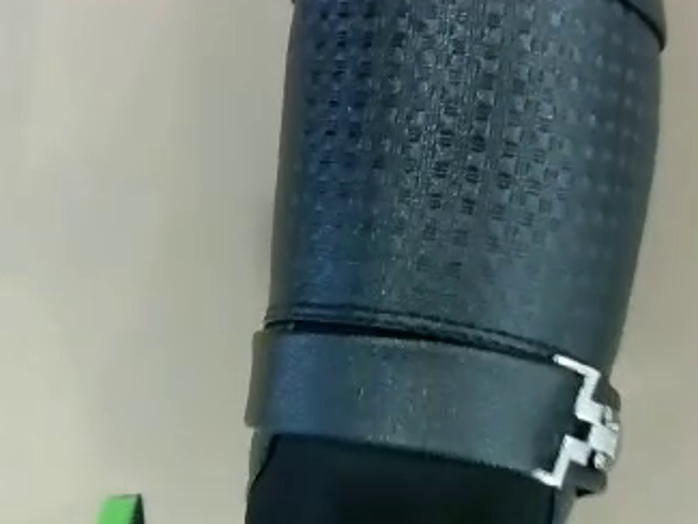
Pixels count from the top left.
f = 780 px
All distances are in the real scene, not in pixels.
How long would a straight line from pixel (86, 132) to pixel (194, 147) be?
3.6 centimeters
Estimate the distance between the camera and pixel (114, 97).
22.0 centimeters
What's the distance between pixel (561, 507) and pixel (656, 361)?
8.3 centimeters
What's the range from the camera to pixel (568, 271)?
14.8 centimeters
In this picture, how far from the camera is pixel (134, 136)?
22.5 centimeters
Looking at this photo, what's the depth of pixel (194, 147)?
22.2 centimeters
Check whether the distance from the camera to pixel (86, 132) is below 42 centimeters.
yes
